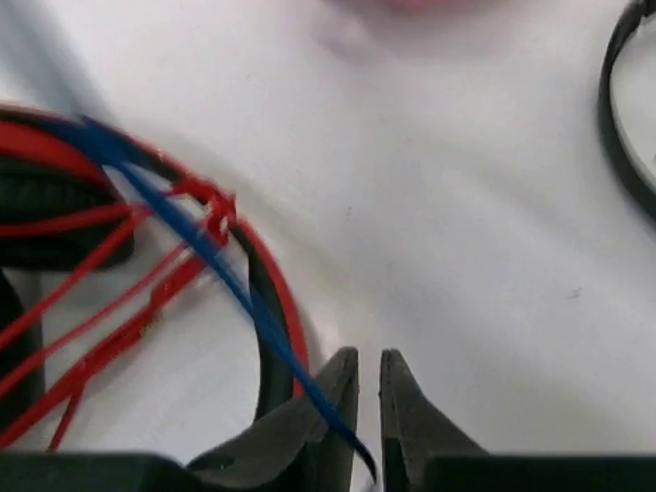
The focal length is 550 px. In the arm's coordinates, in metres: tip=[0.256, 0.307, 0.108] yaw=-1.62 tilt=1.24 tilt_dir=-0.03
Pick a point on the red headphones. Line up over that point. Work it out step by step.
Red headphones: at (16, 197)
Going straight down, the gripper lands at: (383, 414)
Gap right in the image ≈ -0.124 m
Gap up in the image ≈ 0.060 m
Image right, in the arm's axes = (cos(yaw), sin(yaw)) = (cos(-1.62), sin(-1.62)) = (-0.049, -0.999)
Image up, in the arm's axes = (-sin(yaw), cos(yaw)) = (0.999, -0.049)
Move = gap right × image right + gap up × image up = -0.124 × (-0.049, -0.999) + 0.060 × (0.999, -0.049) = (0.066, 0.121) m
Goal = tip + move = (0.256, 0.307) + (0.066, 0.121) = (0.322, 0.428) m
Length of the move = √(0.066² + 0.121²) = 0.138 m
Lined up to begin with (within 0.02 m)? 0.138 ≥ 0.02, so no
